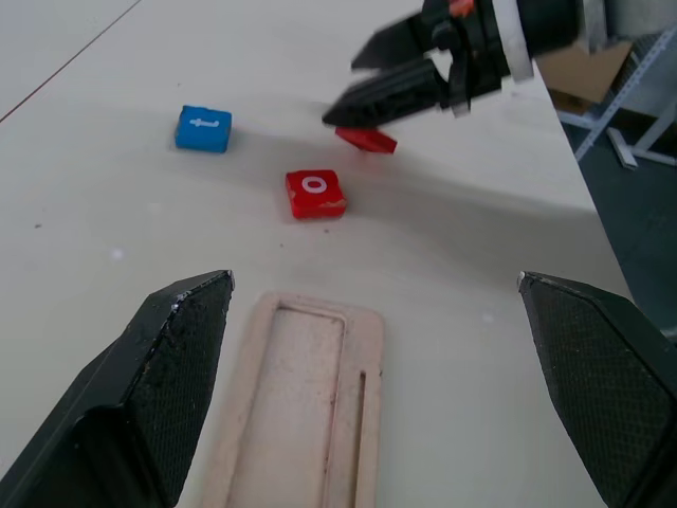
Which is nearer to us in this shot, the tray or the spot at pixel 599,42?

The tray is closest.

